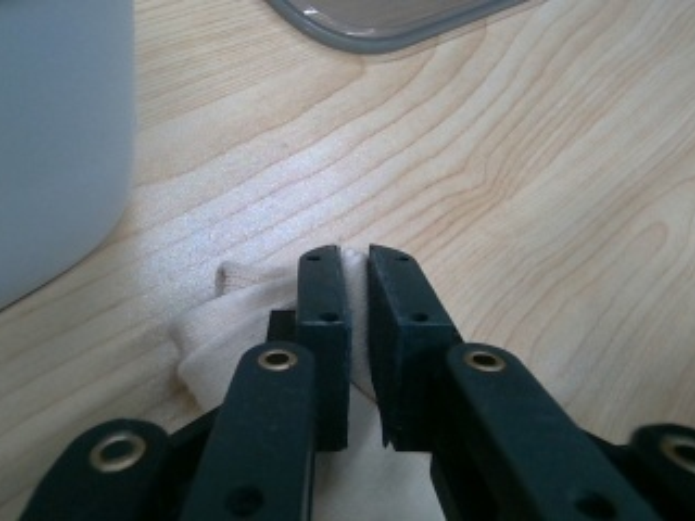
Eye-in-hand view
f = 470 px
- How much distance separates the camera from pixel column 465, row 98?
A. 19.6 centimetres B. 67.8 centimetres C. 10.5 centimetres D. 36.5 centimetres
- A. 19.6 centimetres
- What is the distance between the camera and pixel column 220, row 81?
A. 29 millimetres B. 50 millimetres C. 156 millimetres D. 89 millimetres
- C. 156 millimetres
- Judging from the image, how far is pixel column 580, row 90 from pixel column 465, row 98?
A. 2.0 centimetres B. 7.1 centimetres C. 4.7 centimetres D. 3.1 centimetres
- B. 7.1 centimetres
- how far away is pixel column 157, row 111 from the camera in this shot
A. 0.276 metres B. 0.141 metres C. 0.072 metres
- B. 0.141 metres
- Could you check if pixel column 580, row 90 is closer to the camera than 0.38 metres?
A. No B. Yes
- B. Yes
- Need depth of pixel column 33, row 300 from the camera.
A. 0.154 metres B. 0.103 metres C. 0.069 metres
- B. 0.103 metres
